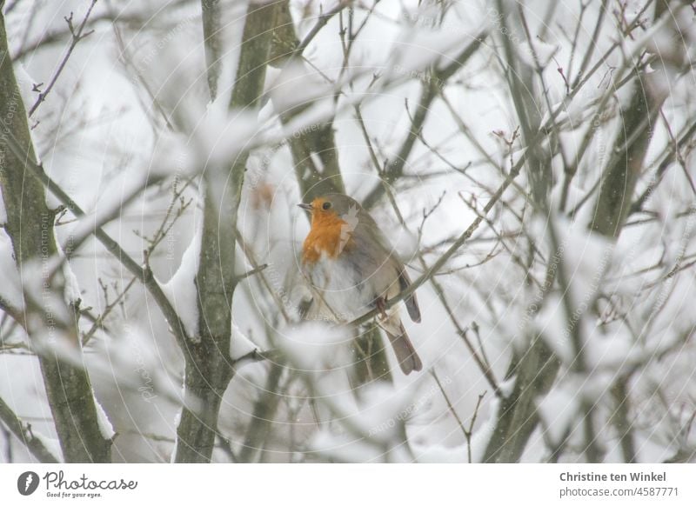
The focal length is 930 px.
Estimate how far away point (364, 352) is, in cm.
62.9
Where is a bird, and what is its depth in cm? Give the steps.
Location: (357, 272)
Edges: (315, 199), (414, 369)
Size in the image = √((414 − 315)² + (369 − 199)²) = 197 px
True size ≈ 13.0 cm
Distance = focal length × true size / size in the image = 930 × 13.0 / 197 = 61.4 cm
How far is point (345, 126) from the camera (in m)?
0.613
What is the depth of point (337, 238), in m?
0.595
